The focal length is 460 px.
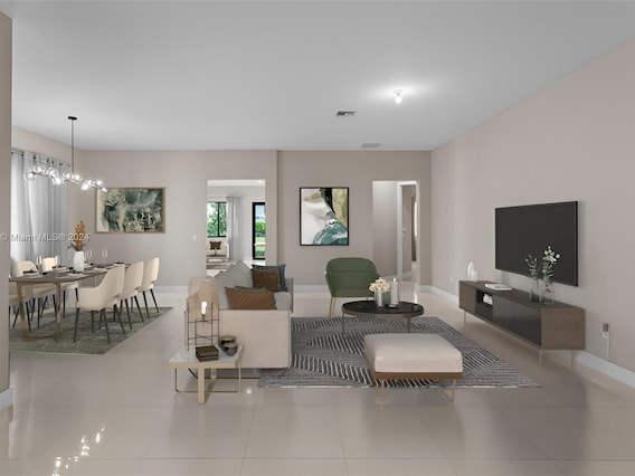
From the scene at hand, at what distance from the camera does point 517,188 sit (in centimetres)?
592

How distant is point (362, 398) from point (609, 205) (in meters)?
2.85

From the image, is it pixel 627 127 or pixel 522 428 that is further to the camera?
pixel 627 127

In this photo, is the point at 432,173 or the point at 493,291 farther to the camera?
the point at 432,173

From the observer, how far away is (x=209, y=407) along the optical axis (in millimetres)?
3415

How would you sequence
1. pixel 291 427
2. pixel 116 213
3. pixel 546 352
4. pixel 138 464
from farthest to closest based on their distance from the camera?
pixel 116 213
pixel 546 352
pixel 291 427
pixel 138 464

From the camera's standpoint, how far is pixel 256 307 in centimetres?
414

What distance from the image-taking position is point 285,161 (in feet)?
30.8

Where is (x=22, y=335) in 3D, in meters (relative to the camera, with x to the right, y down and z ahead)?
(-3.63, 1.21, 5.50)

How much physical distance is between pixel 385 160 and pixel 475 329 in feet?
14.7

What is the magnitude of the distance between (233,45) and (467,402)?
143 inches

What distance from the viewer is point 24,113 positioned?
6.35 metres

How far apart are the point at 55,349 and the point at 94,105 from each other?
3164 millimetres

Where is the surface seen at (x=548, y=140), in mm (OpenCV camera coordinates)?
(2605, -1105, 5221)

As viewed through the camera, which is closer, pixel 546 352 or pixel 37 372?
pixel 37 372

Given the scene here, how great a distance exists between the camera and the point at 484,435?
299 cm

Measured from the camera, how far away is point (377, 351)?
3623 mm

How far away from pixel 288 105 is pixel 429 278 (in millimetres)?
5198

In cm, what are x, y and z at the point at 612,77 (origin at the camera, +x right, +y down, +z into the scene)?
(268, -146, 422)

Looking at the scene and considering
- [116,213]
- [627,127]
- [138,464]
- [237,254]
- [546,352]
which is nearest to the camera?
[138,464]

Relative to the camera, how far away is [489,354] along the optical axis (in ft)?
15.9

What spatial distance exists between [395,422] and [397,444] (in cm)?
32

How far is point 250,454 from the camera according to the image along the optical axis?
2.70 meters
